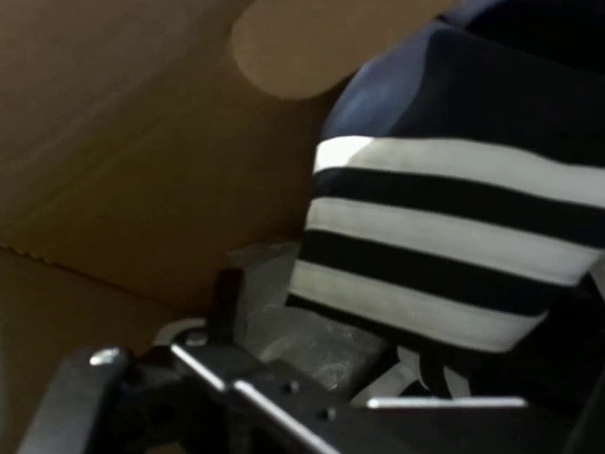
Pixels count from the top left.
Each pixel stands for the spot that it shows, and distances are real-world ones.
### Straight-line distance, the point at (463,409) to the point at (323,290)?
~5.7 centimeters

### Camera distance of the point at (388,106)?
~14.4 centimeters

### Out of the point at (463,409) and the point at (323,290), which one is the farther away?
the point at (323,290)

